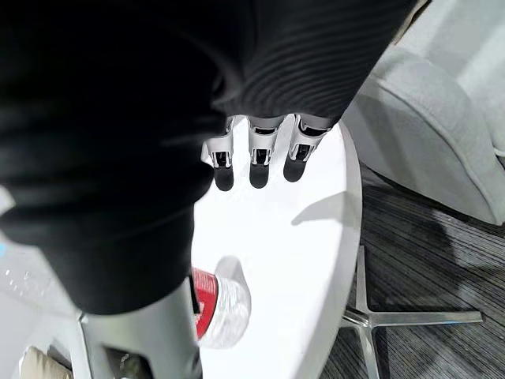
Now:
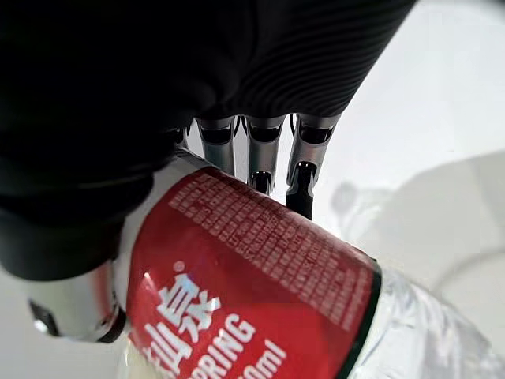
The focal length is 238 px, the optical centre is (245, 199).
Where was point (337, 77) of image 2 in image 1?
on the gripper
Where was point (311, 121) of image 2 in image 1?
on the gripper
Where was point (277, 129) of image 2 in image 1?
on the gripper
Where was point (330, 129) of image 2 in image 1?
on the gripper
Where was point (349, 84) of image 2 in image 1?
on the gripper
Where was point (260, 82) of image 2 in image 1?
on the gripper
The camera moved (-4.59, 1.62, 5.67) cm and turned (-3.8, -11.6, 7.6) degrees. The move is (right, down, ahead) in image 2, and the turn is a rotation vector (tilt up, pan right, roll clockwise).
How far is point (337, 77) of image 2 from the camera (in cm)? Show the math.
Same point in image 1: it moves with the camera, so can't triangulate
Estimated depth ≈ 6.7 cm
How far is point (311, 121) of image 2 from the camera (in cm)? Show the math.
Same point in image 1: it moves with the camera, so can't triangulate
Estimated depth ≈ 9.8 cm
